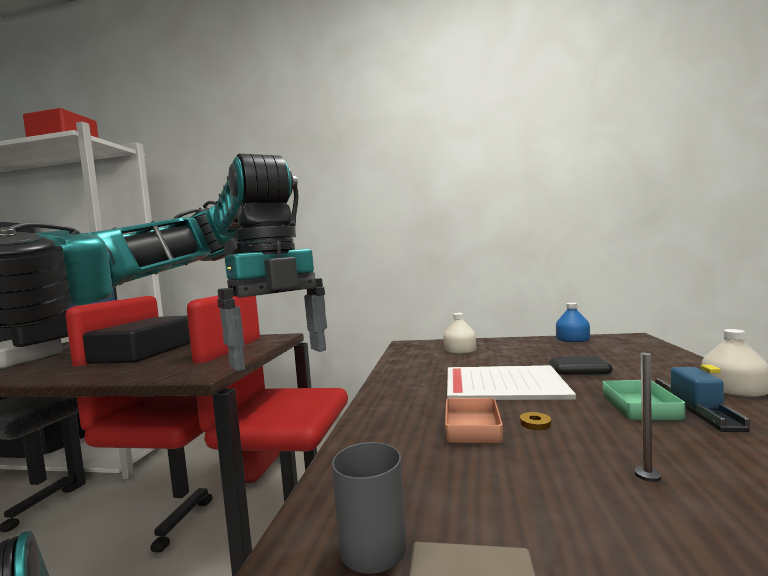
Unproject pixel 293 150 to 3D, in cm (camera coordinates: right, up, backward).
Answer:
(-58.6, 89.0, -250.6)

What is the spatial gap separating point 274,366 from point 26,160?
1.88 m

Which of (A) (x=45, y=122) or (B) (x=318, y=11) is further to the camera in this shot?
(B) (x=318, y=11)

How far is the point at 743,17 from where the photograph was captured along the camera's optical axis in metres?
2.03

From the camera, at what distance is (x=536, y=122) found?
7.365 feet

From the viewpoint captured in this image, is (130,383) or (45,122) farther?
(45,122)

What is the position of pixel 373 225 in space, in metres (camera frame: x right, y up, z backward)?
(-0.067, 0.398, -2.462)

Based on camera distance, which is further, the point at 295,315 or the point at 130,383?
the point at 295,315

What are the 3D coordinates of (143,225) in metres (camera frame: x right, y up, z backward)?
(-0.353, 0.092, -0.568)

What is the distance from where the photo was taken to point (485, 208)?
2.34 metres

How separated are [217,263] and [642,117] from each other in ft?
9.02

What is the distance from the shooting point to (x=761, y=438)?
0.64m

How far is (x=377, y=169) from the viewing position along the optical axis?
7.958 feet

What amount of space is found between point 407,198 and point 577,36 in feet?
4.23

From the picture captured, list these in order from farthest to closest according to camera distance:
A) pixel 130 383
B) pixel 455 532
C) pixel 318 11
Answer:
pixel 318 11
pixel 130 383
pixel 455 532

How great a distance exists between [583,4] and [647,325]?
72.52 inches

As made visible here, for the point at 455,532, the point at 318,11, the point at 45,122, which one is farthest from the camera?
the point at 318,11

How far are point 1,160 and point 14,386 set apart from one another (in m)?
1.75

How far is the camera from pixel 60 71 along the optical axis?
8.995 ft

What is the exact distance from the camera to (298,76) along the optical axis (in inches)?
96.71

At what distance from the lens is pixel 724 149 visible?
2098mm

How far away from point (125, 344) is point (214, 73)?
1989 millimetres

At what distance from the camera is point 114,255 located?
514 millimetres
